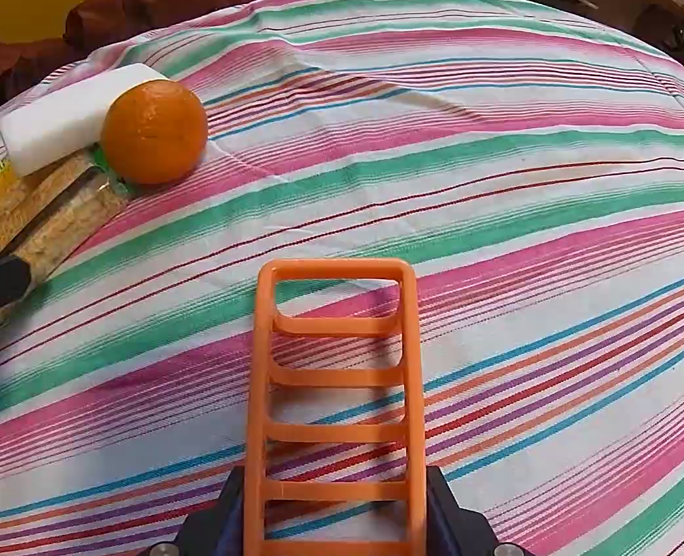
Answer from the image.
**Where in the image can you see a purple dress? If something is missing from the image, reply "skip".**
skip

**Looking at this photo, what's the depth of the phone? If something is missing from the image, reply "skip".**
skip

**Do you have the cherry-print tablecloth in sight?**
no

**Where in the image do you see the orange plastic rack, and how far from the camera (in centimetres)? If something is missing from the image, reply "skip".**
(337, 488), 10.5 cm

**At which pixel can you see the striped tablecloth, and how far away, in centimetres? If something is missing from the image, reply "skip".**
(566, 238), 16.5 cm

